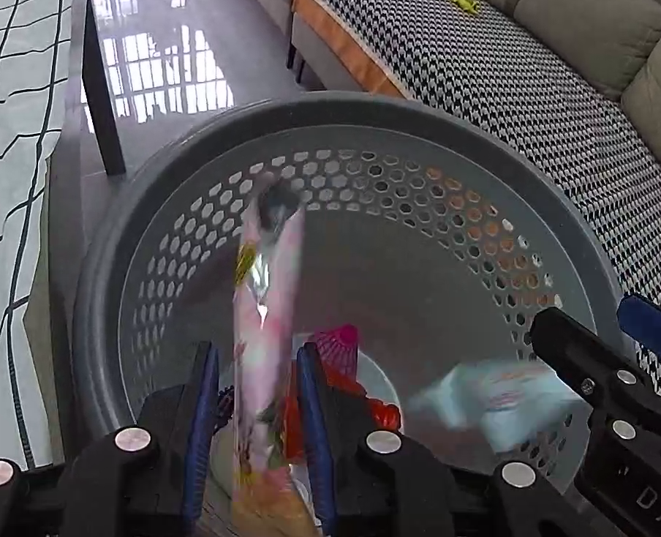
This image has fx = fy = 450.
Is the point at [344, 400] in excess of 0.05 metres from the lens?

Yes

